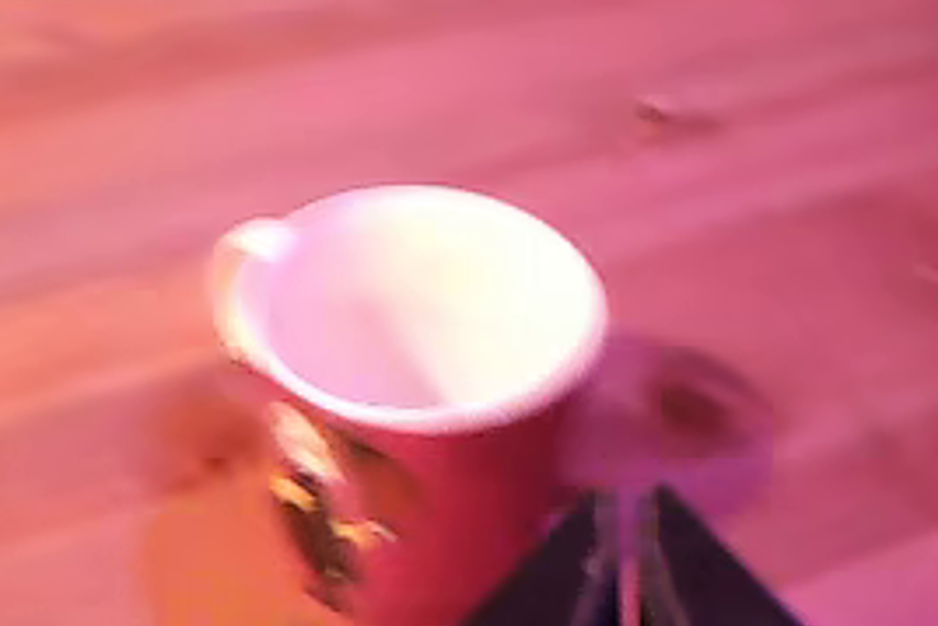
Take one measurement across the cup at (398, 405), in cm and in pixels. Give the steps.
Real span ≈ 7.7 cm
Edges: (277, 444), (603, 340)
Span in pixels = √((603 − 277)² + (444 − 340)²) = 342 px
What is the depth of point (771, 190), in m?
0.55
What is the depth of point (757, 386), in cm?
46.6
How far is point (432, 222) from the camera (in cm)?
39.8
